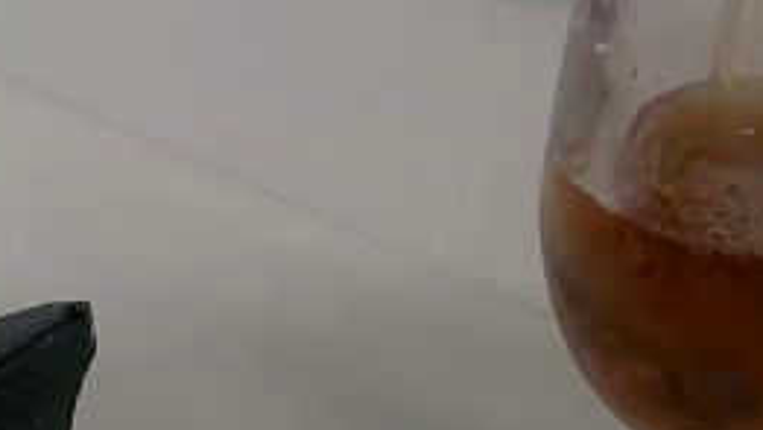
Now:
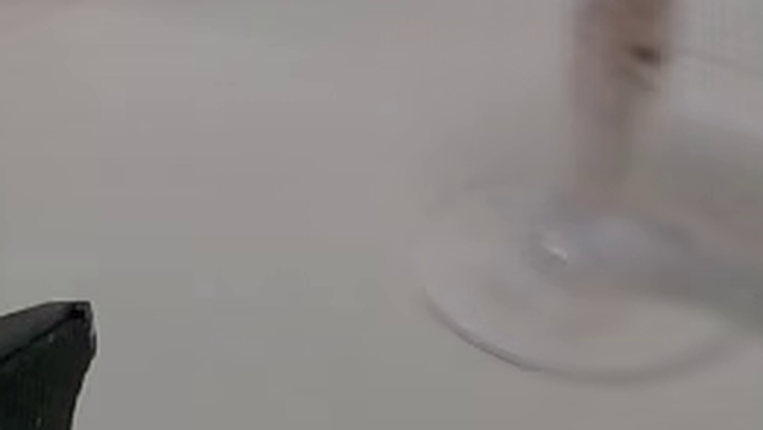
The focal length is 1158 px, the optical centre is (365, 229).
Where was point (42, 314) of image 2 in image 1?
on the gripper
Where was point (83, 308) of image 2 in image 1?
on the gripper
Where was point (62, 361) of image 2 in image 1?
on the gripper
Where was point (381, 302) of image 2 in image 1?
out of view
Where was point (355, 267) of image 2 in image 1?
out of view
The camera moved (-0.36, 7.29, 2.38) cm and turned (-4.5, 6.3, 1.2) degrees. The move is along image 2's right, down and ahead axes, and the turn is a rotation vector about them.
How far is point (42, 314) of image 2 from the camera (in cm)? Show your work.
Match in image 1: it moves with the camera, so can't triangulate
Estimated depth ~ 9.8 cm
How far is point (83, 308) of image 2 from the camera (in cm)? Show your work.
Match in image 1: it moves with the camera, so can't triangulate
Estimated depth ~ 10.3 cm
